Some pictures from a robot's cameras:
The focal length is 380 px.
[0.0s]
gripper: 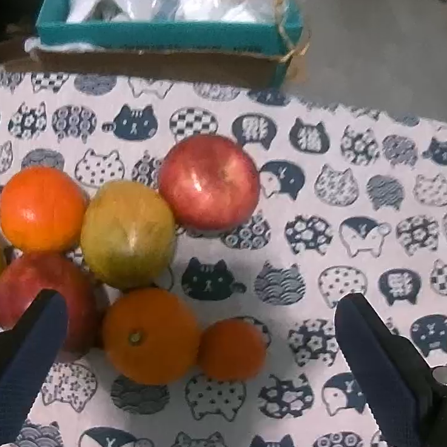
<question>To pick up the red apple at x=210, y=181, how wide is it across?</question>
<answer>71 mm</answer>
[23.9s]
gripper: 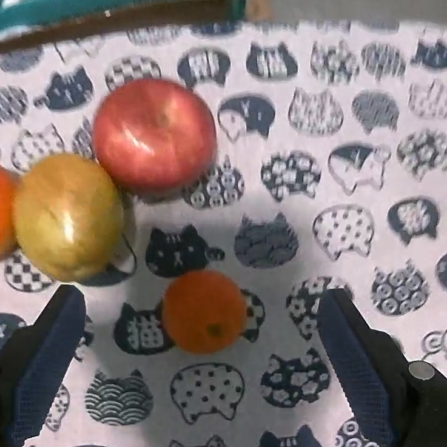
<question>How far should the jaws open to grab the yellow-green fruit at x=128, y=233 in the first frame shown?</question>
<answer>62 mm</answer>
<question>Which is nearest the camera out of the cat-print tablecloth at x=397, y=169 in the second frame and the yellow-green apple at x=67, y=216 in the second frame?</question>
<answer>the yellow-green apple</answer>
